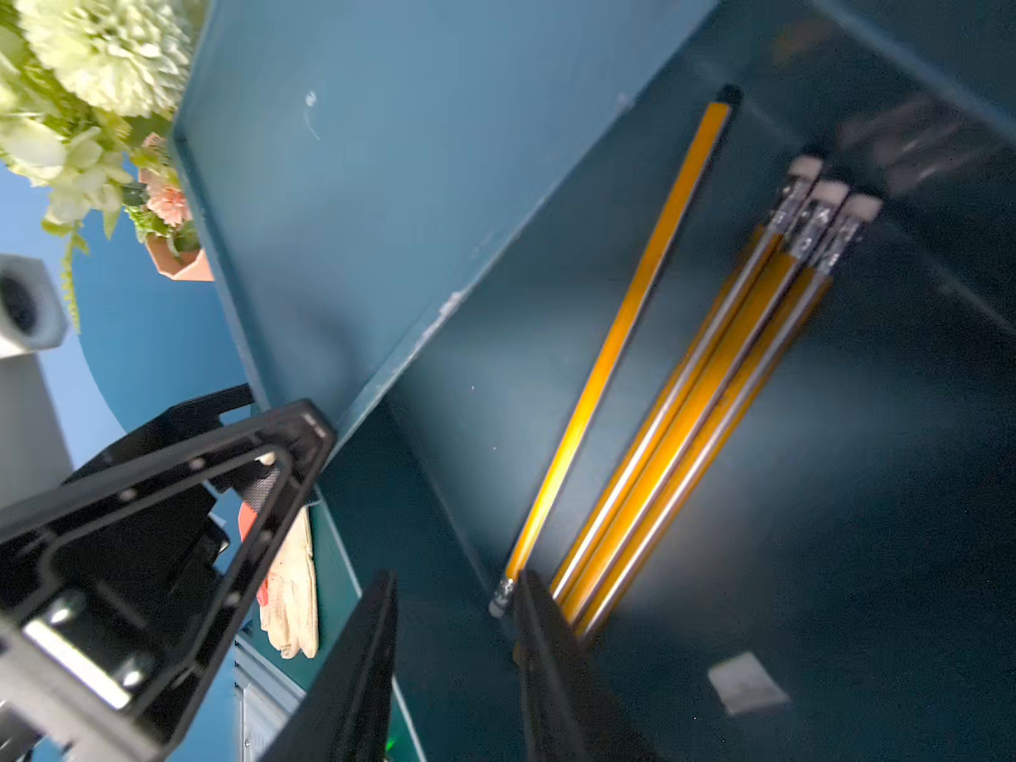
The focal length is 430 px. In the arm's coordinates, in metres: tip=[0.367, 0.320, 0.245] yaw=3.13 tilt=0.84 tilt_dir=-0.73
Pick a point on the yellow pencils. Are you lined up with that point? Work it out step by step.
Yellow pencils: at (690, 421)
Spot straight below the gripper: (599, 528)
Offset right in the image ~ 0.030 m
Offset up in the image ~ 0.036 m
Image right, in the arm's axes = (cos(yaw), sin(yaw)) = (cos(3.13), sin(3.13)) = (-1.000, 0.012)
Image up, in the arm's axes = (-sin(yaw), cos(yaw)) = (-0.012, -1.000)
Move = offset right * image right + offset up * image up = 0.030 * (-1.000, 0.012) + 0.036 * (-0.012, -1.000) = (-0.030, -0.036) m
New position = tip + move = (0.367, 0.320) + (-0.030, -0.036) = (0.337, 0.284) m
Length of the move = sqrt((-0.030)**2 + (-0.036)**2) = 0.047 m
Lined up (within 0.02 m)? 0.047 >= 0.02, so no
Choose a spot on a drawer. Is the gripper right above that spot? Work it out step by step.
Drawer: at (893, 461)
Spot straight below the gripper: (599, 528)
Offset right in the image ~ 0.075 m
Offset up in the image ~ 0.029 m
Image right, in the arm's axes = (cos(yaw), sin(yaw)) = (cos(3.13), sin(3.13)) = (-1.000, 0.012)
Image up, in the arm's axes = (-sin(yaw), cos(yaw)) = (-0.012, -1.000)
Move = offset right * image right + offset up * image up = 0.075 * (-1.000, 0.012) + 0.029 * (-0.012, -1.000) = (-0.075, -0.028) m
New position = tip + move = (0.367, 0.320) + (-0.075, -0.028) = (0.292, 0.292) m
Length of the move = sqrt((-0.075)**2 + (-0.028)**2) = 0.080 m
Lined up (within 0.02 m)? 0.080 >= 0.02, so no
